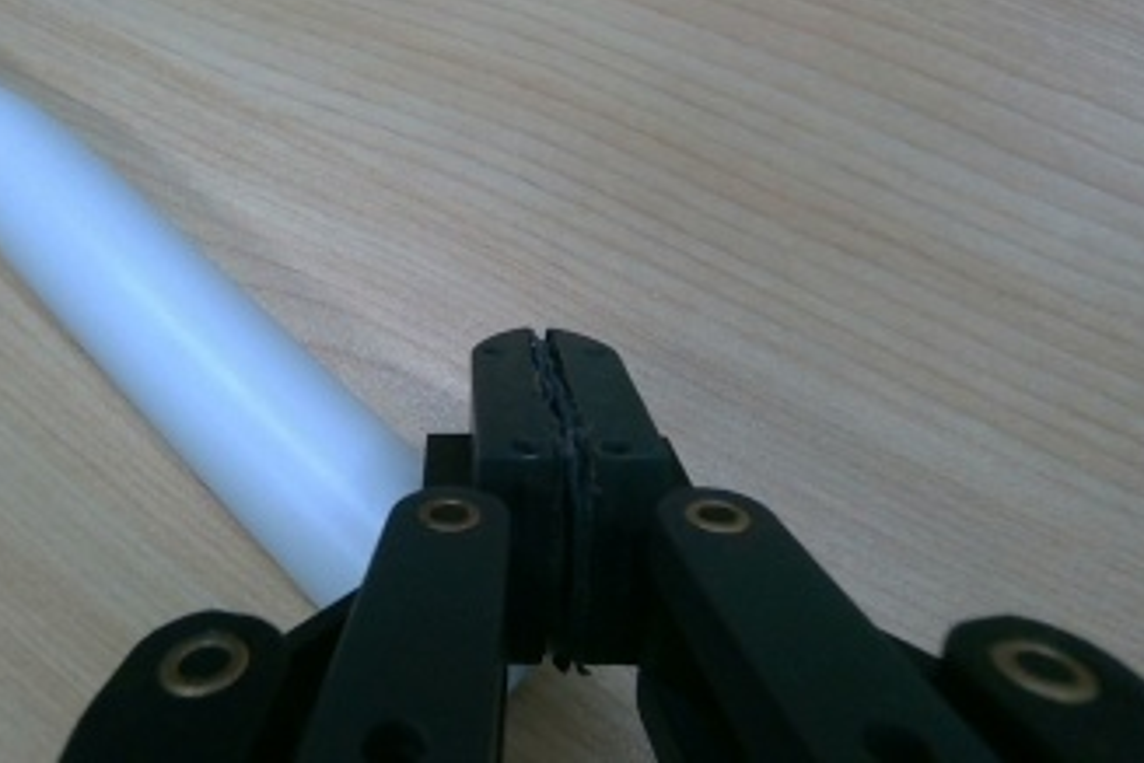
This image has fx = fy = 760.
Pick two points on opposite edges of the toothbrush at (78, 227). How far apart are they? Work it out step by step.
Real size ≈ 2.6 cm
Edges: (22, 279), (125, 185)
Size in the image = √((125 - 22)² + (279 - 185)²) = 139 px
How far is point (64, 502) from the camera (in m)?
0.128
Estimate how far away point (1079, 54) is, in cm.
15.1
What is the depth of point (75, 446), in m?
0.131
